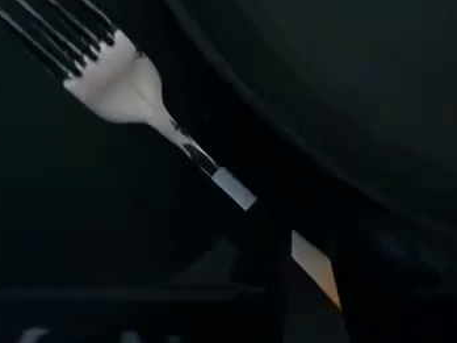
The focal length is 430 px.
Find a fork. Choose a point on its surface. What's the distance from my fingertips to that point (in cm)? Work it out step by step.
Where the fingertips would meet: pixel (316, 208), depth: about 11.0 cm
Fork: pixel (74, 40), depth: about 11.7 cm
Forward = object depth - fingertip depth = 11.7 - 11.0 = 0.7 cm
Right of the fingertips: about -6.6 cm
Down from the fingertips: about -4.5 cm
Total distance = sqrt(forward^2 + right^2 + down^2) = sqrt(0.7^2 + (-6.6)^2 + (-4.5)^2) = 8.0 cm
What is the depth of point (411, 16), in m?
0.14
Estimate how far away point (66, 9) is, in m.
0.12
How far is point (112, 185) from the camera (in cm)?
11.7
